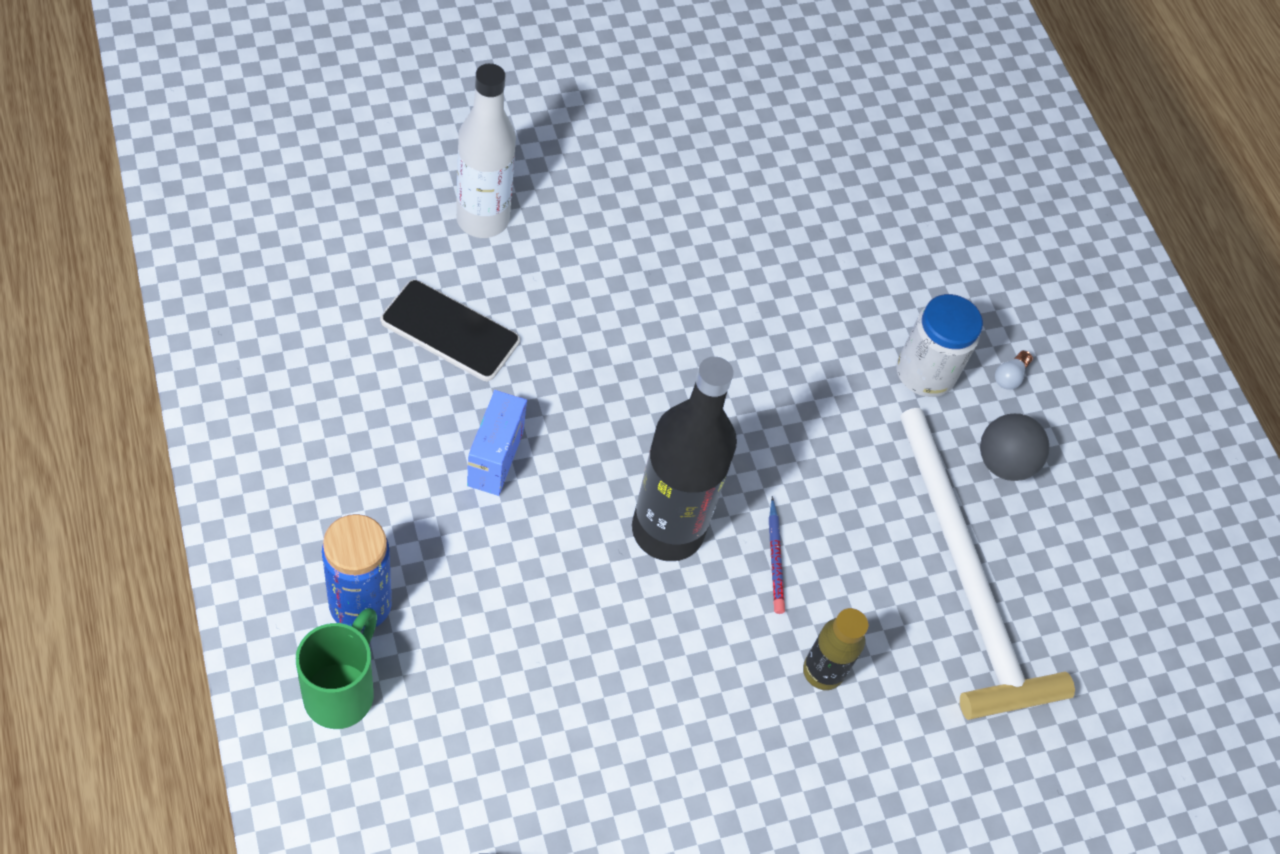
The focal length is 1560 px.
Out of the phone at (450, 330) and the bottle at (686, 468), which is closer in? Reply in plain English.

Closer: the bottle

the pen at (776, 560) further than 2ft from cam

Yes

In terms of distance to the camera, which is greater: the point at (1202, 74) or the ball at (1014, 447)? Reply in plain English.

I think the point at (1202, 74).

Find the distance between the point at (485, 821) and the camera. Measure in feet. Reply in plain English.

Estimated at 4.7ft.

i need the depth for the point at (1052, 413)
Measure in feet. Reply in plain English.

Estimated at 5.6ft.

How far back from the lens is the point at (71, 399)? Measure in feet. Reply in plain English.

About 8.6ft.

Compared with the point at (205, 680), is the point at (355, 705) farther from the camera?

No

